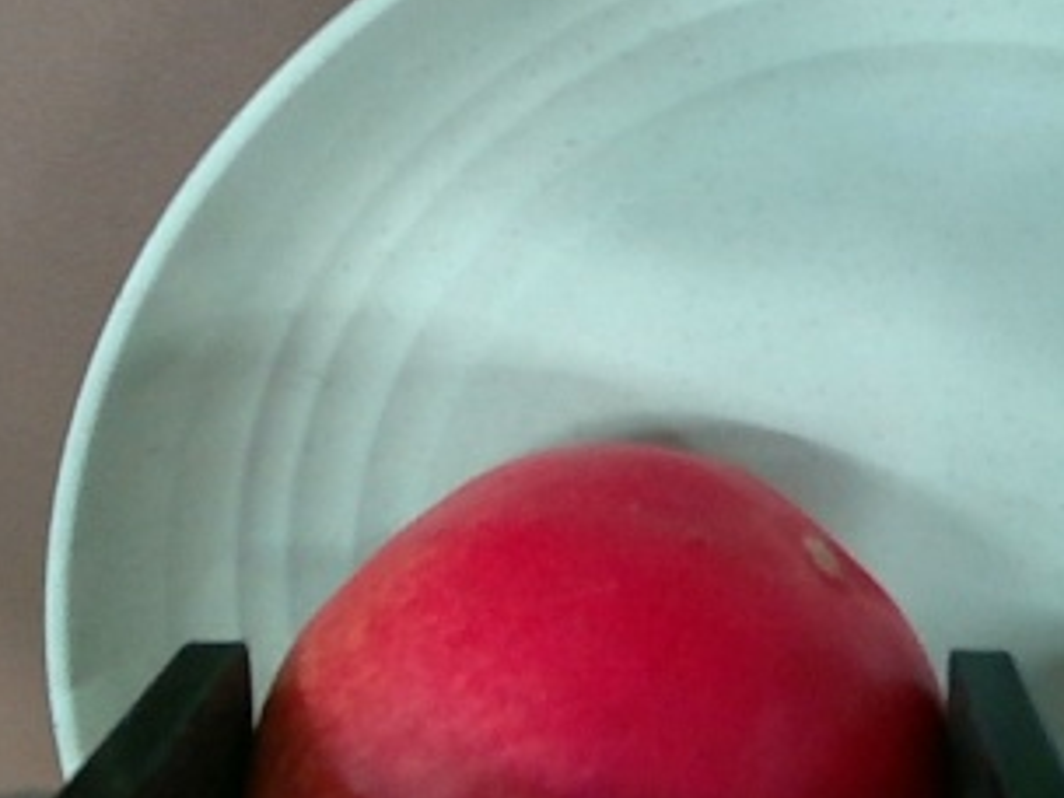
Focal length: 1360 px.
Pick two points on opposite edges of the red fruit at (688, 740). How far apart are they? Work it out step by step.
True size ≈ 7.2 cm
Edges: (260, 740), (943, 740)
Size in the image = 943 − 260 = 683 px
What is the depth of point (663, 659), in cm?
13.2
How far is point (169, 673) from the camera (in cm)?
14.2
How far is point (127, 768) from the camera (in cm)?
12.4
